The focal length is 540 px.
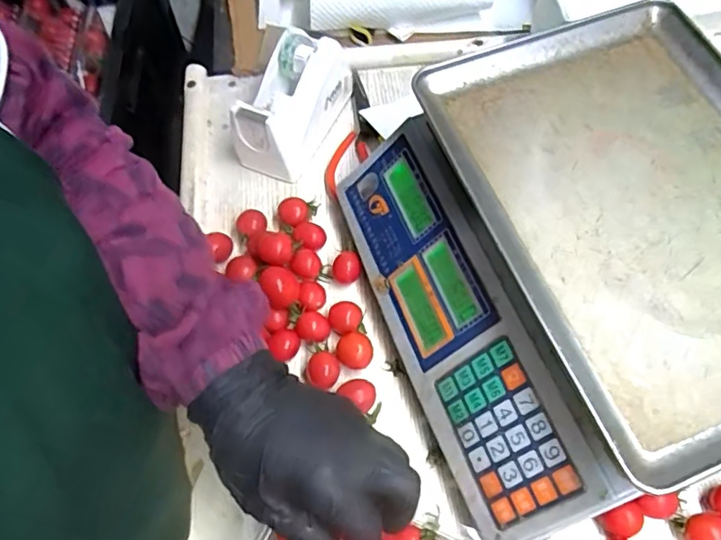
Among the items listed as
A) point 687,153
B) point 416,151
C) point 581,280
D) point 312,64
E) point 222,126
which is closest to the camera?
point 581,280

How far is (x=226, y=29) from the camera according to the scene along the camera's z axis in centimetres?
67.4

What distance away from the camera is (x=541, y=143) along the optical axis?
383 millimetres

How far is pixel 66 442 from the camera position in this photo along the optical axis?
20.9 cm

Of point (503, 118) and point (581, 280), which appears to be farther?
point (503, 118)

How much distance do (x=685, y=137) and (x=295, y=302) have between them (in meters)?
0.32

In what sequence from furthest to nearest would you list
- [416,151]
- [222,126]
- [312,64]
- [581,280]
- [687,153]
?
1. [222,126]
2. [312,64]
3. [416,151]
4. [687,153]
5. [581,280]

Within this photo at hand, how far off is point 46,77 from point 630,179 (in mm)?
354

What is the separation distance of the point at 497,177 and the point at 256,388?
0.707 feet

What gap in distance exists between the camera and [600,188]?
0.36 m

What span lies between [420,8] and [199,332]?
45.3cm

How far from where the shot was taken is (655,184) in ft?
1.18

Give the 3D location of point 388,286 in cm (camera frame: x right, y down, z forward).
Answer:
(2.5, 1.4, 43.3)

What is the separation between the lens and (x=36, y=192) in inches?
8.44

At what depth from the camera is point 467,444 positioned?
361 mm

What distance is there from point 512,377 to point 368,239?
17.3cm

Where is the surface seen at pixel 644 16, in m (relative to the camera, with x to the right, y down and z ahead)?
(0.228, -0.201, 0.418)

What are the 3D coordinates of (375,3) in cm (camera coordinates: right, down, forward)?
(2.1, -28.0, 59.2)

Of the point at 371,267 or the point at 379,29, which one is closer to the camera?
the point at 371,267

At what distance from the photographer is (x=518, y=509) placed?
1.073 ft

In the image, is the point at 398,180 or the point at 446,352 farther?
the point at 398,180

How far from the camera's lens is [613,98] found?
39.3 centimetres

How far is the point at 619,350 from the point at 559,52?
0.25m
